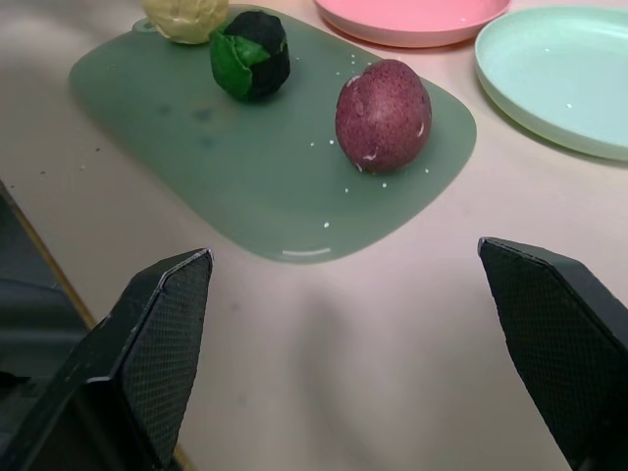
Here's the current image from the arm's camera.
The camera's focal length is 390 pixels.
Pixel (x=343, y=214) and pixel (x=594, y=446): distance?
(1) 292 mm
(2) 168 mm
2
Work out how far pixel (x=360, y=414) is from the camera's viewpoint.
(1) 159 mm
(2) 78 mm
1
how far away is pixel (x=36, y=185) from the camera in this shot
(1) 164 mm
(2) 245 mm
2
In three-dimensional space, how far apart are pixel (x=360, y=414) and pixel (x=36, y=185)?
(1) 134 mm
(2) 75 mm
(3) 238 mm
(4) 422 mm
3
Tell me how far into the scene pixel (x=343, y=214) sits, measured from the camera.
(1) 677 mm
(2) 1181 mm
(3) 388 mm
(4) 222 mm
4
